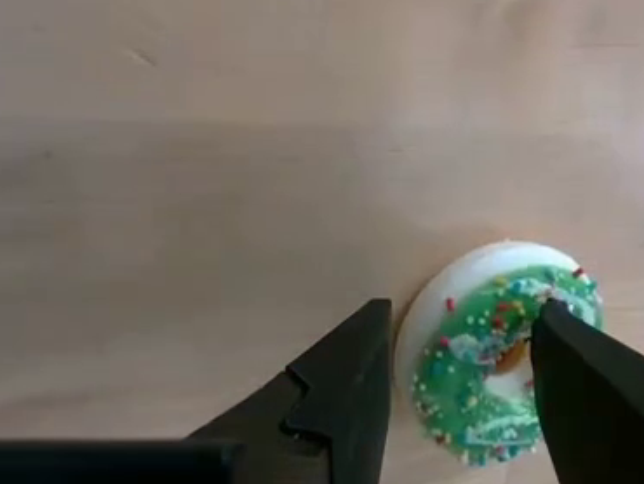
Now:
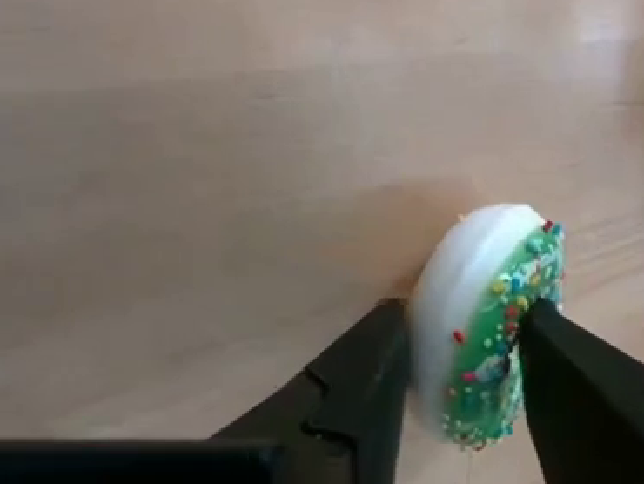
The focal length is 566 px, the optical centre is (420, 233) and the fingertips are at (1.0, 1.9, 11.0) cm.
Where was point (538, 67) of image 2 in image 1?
[622, 153]
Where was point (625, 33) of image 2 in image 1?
out of view
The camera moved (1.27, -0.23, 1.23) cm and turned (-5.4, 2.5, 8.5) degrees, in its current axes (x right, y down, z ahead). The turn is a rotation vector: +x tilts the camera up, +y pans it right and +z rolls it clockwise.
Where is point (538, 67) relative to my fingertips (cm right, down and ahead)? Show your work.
Same point in image 1: (622, 153)
Lens distortion: small
With the camera's turn undone = (622, 153) rotated by (5.4, -2.5, -8.5) degrees = (580, 72)
Shift in x = 580 − 538 = 42 px
Pixels from centre = 580 − 420 = 160 px
Depth = (focal length × move right − pixels from centre × move ahead) ÷ shift = (566 × 1.27 − 160 × 1.23) ÷ 42 = (718.82 − 196.8) ÷ 42 = 522.02 ÷ 42 = 12.4 cm
Right of the camera = (x − centre x) × depth ÷ focal length = (538 − 420) × 12.4 ÷ 566 = 2.6 cm
Down from the camera = (y − centre y) × depth ÷ focal length = (67 − 233) × 12.4 ÷ 566 = -3.6 cm
From the fingertips = (right, down, depth) − fingertips = (2.6, -3.6, 12.4) − (1.0, 1.9, 11.0) = (1.6, -5.5, 1.4) cm
If I closed now, would that point be between the fingertips? no
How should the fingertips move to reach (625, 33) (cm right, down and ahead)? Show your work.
Same point in image 1: out of view, so can't triangulate
Estimated depth ≈ 13.2 cm
Right of the camera = (x − centre x) × depth ÷ focal length = (625 − 420) × 13.2 ÷ 566 = 4.8 cm
Down from the camera = (y − centre y) × depth ÷ focal length = (33 − 233) × 13.2 ÷ 566 = -4.7 cm
From the fingertips = (right, down, depth) − fingertips = (4.8, -4.7, 13.2) − (1.0, 1.9, 11.0) = (3.8, -6.6, 2.2) cm
If I closed now, would that point be between the fingertips? no
